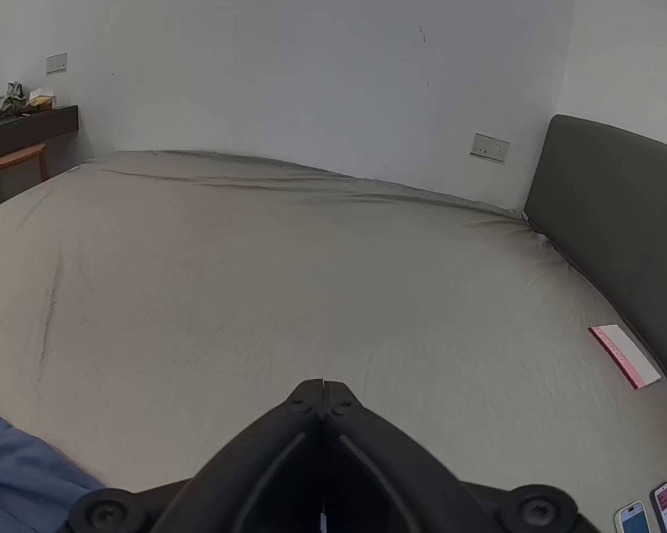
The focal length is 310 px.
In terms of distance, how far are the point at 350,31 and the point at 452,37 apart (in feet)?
1.351

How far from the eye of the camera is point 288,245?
0.705 metres

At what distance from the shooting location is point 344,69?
3.514 feet

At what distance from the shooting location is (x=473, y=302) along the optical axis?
2.065 feet

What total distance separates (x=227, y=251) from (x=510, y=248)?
862mm

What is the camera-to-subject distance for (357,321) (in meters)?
0.527

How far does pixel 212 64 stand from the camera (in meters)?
1.054

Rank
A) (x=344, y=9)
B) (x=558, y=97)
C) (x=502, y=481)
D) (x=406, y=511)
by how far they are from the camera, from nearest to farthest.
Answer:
1. (x=406, y=511)
2. (x=502, y=481)
3. (x=344, y=9)
4. (x=558, y=97)

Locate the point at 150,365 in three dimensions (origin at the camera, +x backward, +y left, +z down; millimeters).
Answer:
(-367, 247, 138)

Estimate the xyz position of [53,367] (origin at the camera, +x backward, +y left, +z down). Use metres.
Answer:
(-0.307, 0.388, 0.148)

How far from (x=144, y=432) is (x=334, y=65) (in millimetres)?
1268

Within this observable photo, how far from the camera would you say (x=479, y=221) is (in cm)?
110.2

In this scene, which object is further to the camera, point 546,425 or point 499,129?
point 499,129

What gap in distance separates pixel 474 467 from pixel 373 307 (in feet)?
1.062

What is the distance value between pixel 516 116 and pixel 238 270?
1297mm

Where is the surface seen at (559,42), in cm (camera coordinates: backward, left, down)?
(-91.0, -101.7, -96.9)

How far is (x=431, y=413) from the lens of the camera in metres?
0.387

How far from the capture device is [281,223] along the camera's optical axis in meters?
0.798

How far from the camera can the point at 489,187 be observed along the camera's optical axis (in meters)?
1.294

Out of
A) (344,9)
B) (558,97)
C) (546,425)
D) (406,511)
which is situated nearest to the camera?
(406,511)

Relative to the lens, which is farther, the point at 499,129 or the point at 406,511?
the point at 499,129

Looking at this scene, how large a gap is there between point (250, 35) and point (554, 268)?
4.616ft

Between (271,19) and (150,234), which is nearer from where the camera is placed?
(150,234)
